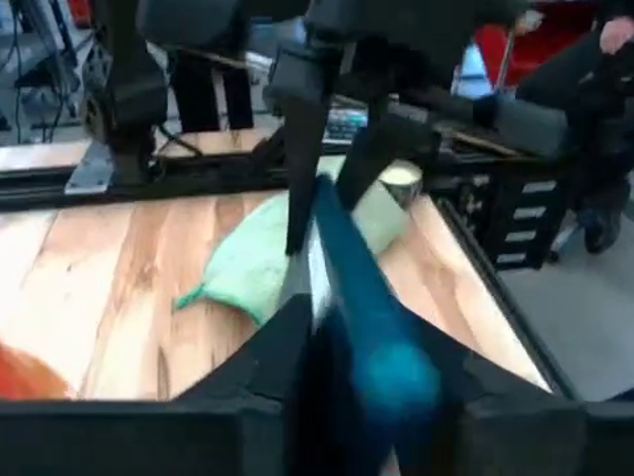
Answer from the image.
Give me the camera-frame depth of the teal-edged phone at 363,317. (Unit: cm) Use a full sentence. In this image, the depth of the teal-edged phone at 363,317 is roughly 7.7 cm.
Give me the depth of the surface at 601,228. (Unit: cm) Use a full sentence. In this image, the depth of the surface at 601,228 is roughly 164.2 cm.
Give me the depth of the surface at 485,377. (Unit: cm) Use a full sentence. In this image, the depth of the surface at 485,377 is roughly 6.5 cm.
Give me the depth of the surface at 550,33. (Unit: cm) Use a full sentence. In this image, the depth of the surface at 550,33 is roughly 169.8 cm.
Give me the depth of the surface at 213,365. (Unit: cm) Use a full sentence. In this image, the depth of the surface at 213,365 is roughly 37.5 cm.
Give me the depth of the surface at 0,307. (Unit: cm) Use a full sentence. In this image, the depth of the surface at 0,307 is roughly 42.8 cm.
